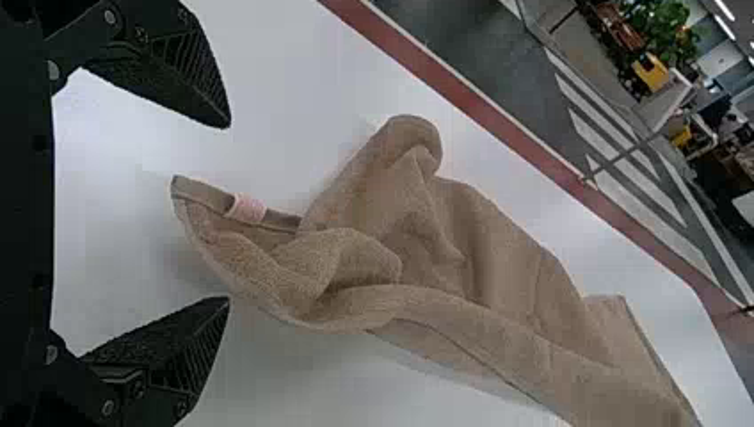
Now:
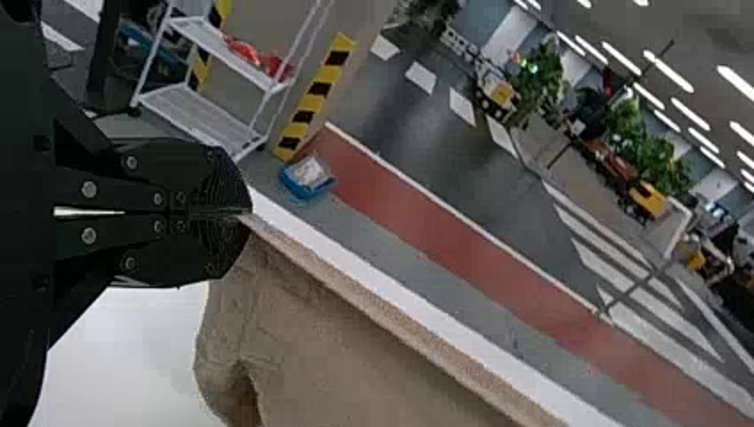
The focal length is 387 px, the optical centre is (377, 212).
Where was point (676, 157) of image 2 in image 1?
[688, 25]
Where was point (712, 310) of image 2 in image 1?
[684, 182]
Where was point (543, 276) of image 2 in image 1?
[536, 142]
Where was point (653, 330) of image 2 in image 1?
[631, 196]
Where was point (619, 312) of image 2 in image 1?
[603, 179]
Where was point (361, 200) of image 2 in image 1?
hidden
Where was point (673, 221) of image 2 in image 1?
[670, 94]
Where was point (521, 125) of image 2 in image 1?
out of view
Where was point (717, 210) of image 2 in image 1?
[714, 88]
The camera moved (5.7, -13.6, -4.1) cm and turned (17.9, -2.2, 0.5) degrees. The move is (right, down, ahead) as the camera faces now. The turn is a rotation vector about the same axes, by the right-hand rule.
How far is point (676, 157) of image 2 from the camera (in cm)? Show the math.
In image 1: (688, 25)
Lens distortion: small
Corrected for the turn = (688, 25) rotated by (-17.9, 2.2, -0.5) degrees = (681, 153)
Shift in x = 681 - 676 = 5 px, too small to triangulate
Depth by eye ≈ 715.7 cm
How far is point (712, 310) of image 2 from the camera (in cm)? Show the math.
In image 1: (684, 182)
Lens distortion: small
Corrected for the turn = (684, 182) rotated by (-17.9, 2.2, -0.5) degrees = (717, 303)
Shift in y = 303 - 310 = -7 px, too small to triangulate
Depth by eye ≈ 551.8 cm
